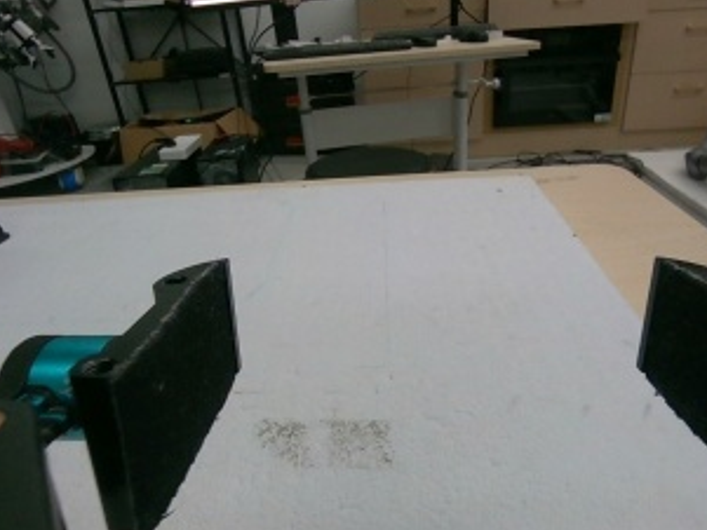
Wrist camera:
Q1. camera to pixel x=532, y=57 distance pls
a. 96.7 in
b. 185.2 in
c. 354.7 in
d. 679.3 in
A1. a.

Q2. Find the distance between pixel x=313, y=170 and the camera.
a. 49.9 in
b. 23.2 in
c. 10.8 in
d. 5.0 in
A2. a.

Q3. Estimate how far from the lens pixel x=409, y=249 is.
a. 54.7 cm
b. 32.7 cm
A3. b.

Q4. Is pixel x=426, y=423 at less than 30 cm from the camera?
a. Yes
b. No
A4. a.

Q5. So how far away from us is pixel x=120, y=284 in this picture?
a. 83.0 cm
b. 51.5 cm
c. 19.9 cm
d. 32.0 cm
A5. d.

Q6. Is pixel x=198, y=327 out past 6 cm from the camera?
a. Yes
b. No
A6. a.

